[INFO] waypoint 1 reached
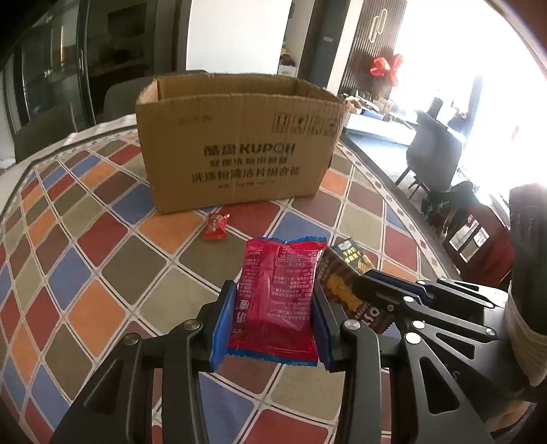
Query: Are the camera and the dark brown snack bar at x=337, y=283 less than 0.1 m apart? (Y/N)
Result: N
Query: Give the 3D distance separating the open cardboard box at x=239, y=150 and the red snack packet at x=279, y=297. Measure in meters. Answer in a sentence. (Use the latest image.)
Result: The actual distance between the open cardboard box at x=239, y=150 and the red snack packet at x=279, y=297 is close to 0.164 m.
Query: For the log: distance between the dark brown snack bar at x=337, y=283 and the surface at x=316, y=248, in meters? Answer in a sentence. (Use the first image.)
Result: The real-world distance between the dark brown snack bar at x=337, y=283 and the surface at x=316, y=248 is approximately 0.063 m.
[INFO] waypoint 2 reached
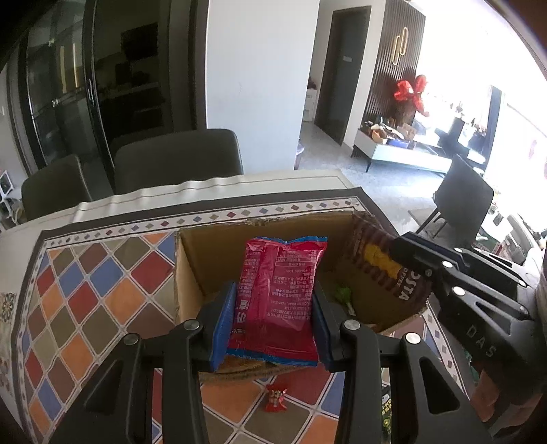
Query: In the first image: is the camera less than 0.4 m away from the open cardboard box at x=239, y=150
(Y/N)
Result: Y
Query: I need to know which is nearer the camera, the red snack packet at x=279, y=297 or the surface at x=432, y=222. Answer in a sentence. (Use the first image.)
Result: For the red snack packet at x=279, y=297 versus the surface at x=432, y=222, closer to the camera is the red snack packet at x=279, y=297.
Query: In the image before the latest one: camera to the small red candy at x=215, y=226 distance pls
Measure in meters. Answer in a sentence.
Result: The scene depth at the small red candy at x=215, y=226 is 0.238 m.
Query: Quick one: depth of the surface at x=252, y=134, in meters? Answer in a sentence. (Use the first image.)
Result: The distance between the camera and the surface at x=252, y=134 comes out to 0.199 m.
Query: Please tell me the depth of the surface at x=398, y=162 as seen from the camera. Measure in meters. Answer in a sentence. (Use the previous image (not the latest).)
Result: The surface at x=398, y=162 sits 2.193 m from the camera.
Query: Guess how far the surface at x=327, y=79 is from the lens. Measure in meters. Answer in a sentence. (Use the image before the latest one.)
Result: The photo places the surface at x=327, y=79 at a depth of 2.285 m.
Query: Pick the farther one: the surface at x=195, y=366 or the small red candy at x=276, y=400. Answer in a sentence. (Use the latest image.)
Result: Depth comparison of the surface at x=195, y=366 and the small red candy at x=276, y=400: the farther is the small red candy at x=276, y=400.
